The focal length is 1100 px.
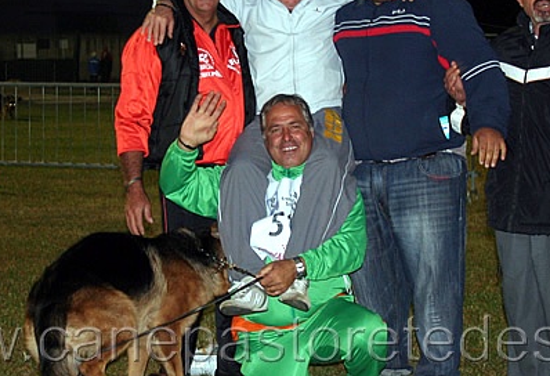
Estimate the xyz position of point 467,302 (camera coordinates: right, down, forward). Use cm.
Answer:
(135, 80, 762)

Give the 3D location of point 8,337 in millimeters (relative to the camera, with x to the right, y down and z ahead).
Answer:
(-1619, 913, 6767)

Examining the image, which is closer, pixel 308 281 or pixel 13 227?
pixel 308 281

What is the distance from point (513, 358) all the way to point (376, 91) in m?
1.42

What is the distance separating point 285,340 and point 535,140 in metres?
1.48

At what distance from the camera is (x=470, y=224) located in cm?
1105

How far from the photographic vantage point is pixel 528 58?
4.86 metres

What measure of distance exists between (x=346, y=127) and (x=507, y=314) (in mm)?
1172

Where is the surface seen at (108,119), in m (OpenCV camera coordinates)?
(-3.57, -1.47, 23.64)

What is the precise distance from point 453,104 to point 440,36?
0.34 m

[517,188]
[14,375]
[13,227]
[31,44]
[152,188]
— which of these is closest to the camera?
[517,188]

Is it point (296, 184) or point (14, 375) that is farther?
point (14, 375)

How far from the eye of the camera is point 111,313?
4793 millimetres

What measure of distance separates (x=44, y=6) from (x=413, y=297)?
65.5 m

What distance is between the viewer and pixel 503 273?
16.8 feet

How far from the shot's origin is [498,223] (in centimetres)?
501

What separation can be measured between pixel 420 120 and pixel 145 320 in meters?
1.56

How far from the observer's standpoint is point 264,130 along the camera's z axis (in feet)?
16.4

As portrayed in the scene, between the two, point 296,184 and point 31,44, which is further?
point 31,44

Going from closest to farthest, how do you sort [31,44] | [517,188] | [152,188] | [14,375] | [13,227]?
[517,188] → [14,375] → [13,227] → [152,188] → [31,44]

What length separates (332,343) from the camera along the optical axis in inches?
197

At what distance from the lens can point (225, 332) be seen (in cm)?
579

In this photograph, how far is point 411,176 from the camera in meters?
5.12
